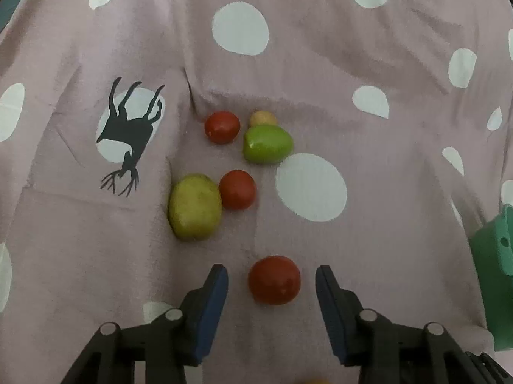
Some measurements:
Question: To get to the pink polka-dot cloth at (313,60) in this view, which way must the yellow-green fruit at (195,207) slide, left or right?
Answer: Right

Question: At a 1.5 centimeters opening, is the red tomato at (274,280) too wide for the gripper fingers? Answer yes or no.
Answer: Yes

Question: Find the yellow-green fruit at (195,207) in the image. Is the red tomato at (274,280) to the right or left of it?
Answer: Right

Question: In the image, does the red tomato at (274,280) appear up or down from the green fruit at (268,144)?
Answer: Down

Question: With the pink polka-dot cloth at (313,60) as the fixed target, is the yellow-green fruit at (195,207) moved down or up in the image?
Answer: Up

Question: Judging by the image, which way, down or up, should the yellow-green fruit at (195,207) go to reach the small yellow fruit at (263,118)?
Answer: Up

Question: Measured from the camera, is the small yellow fruit at (263,118) closer or farther than the red tomato at (274,280)?
Answer: Farther

